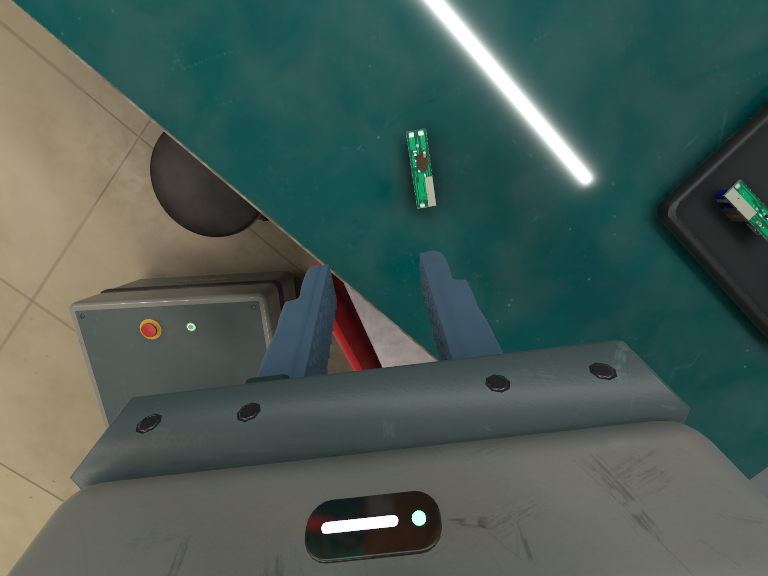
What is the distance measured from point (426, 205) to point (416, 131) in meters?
0.043

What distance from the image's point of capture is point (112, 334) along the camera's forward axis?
2.559 feet

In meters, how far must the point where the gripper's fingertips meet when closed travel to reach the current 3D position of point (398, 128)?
0.108

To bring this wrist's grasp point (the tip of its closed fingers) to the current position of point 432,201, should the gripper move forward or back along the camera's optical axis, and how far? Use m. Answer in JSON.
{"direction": "forward", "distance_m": 0.050}

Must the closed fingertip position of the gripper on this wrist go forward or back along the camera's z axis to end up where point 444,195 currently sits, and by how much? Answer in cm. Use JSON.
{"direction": "forward", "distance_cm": 6.3}

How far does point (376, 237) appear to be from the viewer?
23.4cm

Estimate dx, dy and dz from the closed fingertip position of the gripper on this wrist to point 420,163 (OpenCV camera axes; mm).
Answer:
(25, -69, 45)

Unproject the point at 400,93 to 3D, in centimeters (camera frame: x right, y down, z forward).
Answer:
(1.0, -11.7, 21.1)

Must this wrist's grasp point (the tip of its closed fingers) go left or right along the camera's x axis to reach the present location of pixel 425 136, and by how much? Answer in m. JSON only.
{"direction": "right", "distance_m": 0.028}

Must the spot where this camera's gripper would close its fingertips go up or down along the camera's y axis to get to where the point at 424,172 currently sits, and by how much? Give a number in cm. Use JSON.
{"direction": "up", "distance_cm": 6.4}

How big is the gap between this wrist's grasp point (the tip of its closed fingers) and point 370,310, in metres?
0.753

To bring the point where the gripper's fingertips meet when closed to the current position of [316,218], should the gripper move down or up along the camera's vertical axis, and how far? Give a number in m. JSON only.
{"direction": "up", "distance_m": 0.041}

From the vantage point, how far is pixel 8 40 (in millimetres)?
859

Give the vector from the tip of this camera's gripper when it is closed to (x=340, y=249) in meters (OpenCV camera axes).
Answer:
(-0.026, -0.021, 0.072)

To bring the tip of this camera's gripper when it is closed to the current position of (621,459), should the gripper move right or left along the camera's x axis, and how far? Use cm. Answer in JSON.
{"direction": "right", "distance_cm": 3.9}

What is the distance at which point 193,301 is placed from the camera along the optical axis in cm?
76.1

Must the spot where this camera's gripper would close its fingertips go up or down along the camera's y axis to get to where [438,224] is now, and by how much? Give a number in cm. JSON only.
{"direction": "up", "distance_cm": 3.7}

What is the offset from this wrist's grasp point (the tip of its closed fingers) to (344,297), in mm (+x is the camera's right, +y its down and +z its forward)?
(-112, 33, 859)
